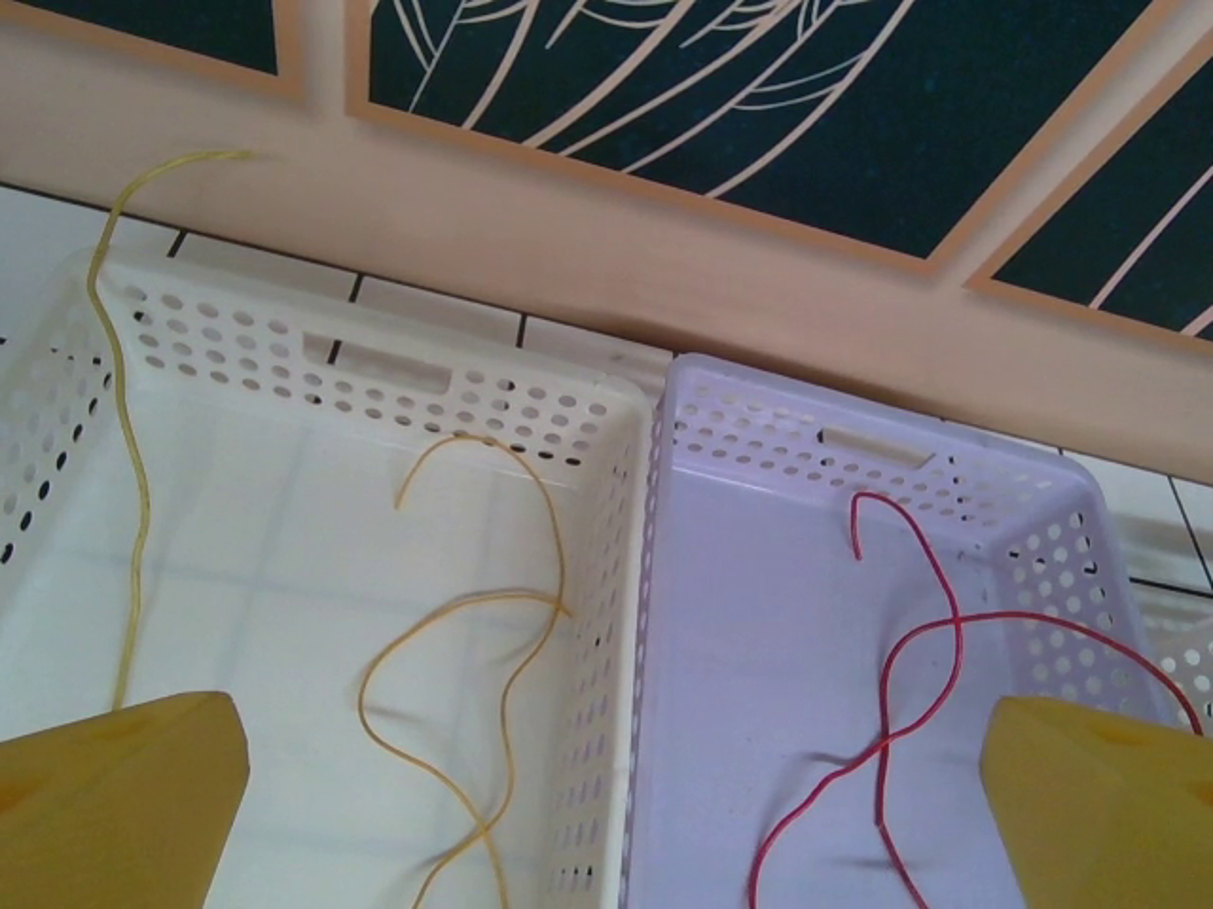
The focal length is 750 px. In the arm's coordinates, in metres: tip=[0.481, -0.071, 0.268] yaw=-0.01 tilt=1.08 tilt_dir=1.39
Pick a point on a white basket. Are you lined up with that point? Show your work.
White basket: pixel (285, 569)
Spot straight below the gripper: (415, 883)
Offset right in the picture ≈ -0.075 m
Offset up in the picture ≈ 0.124 m
Picture right, in the arm's axes = (cos(yaw), sin(yaw)) = (cos(-0.01), sin(-0.01)) = (1.000, -0.010)
Picture up, in the arm's axes = (-sin(yaw), cos(yaw)) = (0.010, 1.000)
Move = offset right * picture right + offset up * picture up = -0.075 * (1.000, -0.010) + 0.124 * (0.010, 1.000) = (-0.074, 0.125) m
Goal = tip + move = (0.481, -0.071) + (-0.074, 0.125) = (0.407, 0.054) m
Distance to move = sqrt((-0.074)^2 + 0.125^2) = 0.145 m
Lined up (within 0.02 m)? 0.145 >= 0.02, so no
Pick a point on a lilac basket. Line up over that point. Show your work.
Lilac basket: pixel (768, 629)
Spot straight below the gripper: (415, 883)
Offset right in the picture ≈ 0.167 m
Offset up in the picture ≈ 0.122 m
Picture right, in the arm's axes = (cos(yaw), sin(yaw)) = (cos(-0.01), sin(-0.01)) = (1.000, -0.010)
Picture up, in the arm's axes = (-sin(yaw), cos(yaw)) = (0.010, 1.000)
Move = offset right * picture right + offset up * picture up = 0.167 * (1.000, -0.010) + 0.122 * (0.010, 1.000) = (0.168, 0.120) m
Goal = tip + move = (0.481, -0.071) + (0.168, 0.120) = (0.649, 0.049) m
Distance to move = sqrt(0.168^2 + 0.120^2) = 0.206 m
Lined up already (within 0.02 m)? 0.206 >= 0.02, so no
